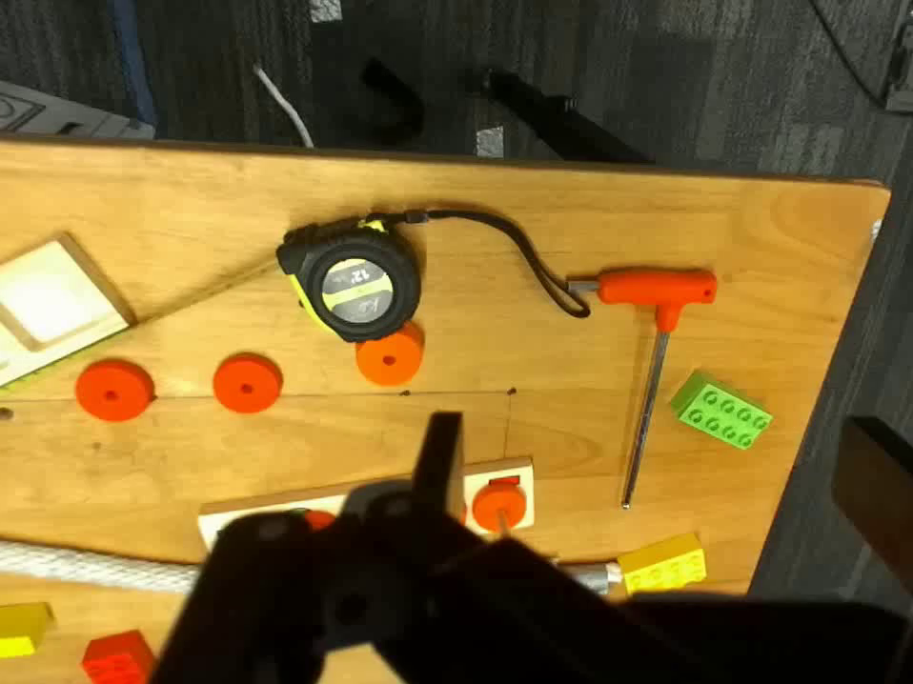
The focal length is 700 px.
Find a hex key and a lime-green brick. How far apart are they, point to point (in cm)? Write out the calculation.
Hex key: pixel (657, 287), depth ≈ 42.3 cm
Lime-green brick: pixel (723, 412), depth ≈ 48.0 cm
Difference in the image plane ≈ 9.9 cm
Depth difference = 48.0 - 42.3 = 5.7 cm
Straight-line distance = sqrt(difference in the image plane^2 + depth difference^2) = sqrt(9.9^2 + 5.7^2) = 11.4 cm
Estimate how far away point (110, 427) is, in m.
0.41
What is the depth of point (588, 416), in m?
0.48
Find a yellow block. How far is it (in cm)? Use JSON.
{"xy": [11, 629], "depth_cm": 44.2}
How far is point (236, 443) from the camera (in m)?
0.43
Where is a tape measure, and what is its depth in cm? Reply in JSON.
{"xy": [356, 287], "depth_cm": 36.2}
